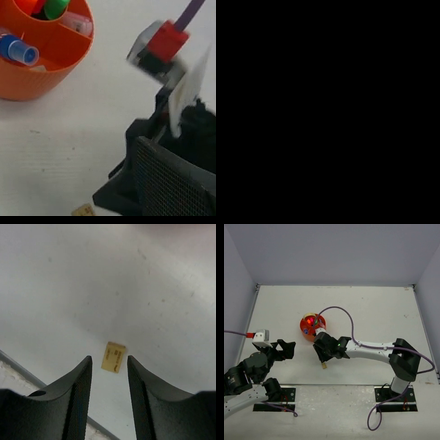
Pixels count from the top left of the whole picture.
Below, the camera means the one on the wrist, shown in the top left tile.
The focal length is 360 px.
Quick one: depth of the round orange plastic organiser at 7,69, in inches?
13.5 inches
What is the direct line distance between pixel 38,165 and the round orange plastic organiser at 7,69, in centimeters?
12.6 centimeters
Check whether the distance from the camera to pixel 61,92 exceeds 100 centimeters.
No
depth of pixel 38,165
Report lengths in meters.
0.412 meters
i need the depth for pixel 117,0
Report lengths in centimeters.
59.3 centimeters
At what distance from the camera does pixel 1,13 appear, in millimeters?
359 millimeters
